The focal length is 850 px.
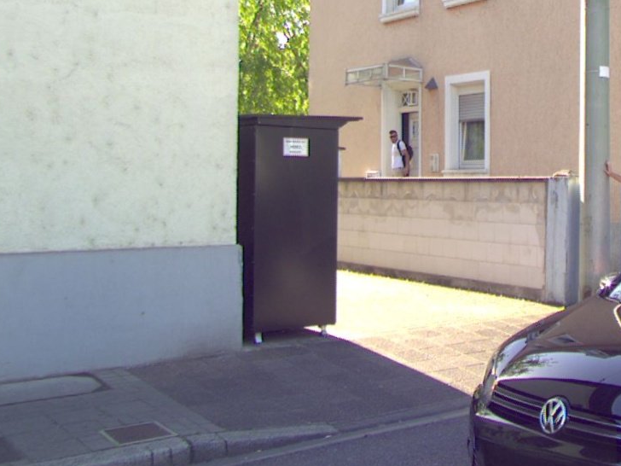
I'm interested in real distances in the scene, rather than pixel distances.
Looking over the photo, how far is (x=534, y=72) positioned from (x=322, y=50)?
7.23 metres

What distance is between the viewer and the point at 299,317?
25.6 ft

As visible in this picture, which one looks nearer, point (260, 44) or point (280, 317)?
point (280, 317)

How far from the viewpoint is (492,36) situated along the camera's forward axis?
15380 mm

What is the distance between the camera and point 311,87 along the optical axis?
2108cm

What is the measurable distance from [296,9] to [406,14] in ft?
43.7

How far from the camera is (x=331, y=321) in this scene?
27.2 ft

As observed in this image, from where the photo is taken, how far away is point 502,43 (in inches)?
597

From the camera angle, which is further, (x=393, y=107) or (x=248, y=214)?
(x=393, y=107)

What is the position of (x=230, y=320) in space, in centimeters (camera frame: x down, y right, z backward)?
(71, -64, -737)

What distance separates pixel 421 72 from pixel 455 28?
1.27m

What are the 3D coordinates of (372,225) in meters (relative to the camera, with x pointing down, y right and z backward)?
(-0.11, 0.96, -13.01)

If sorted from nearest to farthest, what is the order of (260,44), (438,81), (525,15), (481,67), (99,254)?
(99,254), (525,15), (481,67), (438,81), (260,44)

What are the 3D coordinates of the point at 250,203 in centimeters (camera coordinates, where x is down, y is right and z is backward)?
(-25, -51, -763)

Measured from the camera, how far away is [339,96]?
65.6 feet

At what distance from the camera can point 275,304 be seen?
7668mm

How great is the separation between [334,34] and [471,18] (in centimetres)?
496

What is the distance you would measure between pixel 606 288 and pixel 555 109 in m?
10.3

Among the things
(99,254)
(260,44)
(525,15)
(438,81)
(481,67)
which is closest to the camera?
(99,254)

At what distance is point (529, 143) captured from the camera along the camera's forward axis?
14690mm

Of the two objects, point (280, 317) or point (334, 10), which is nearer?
point (280, 317)

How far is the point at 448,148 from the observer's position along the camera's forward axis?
54.6ft

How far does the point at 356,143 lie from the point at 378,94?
1351 mm
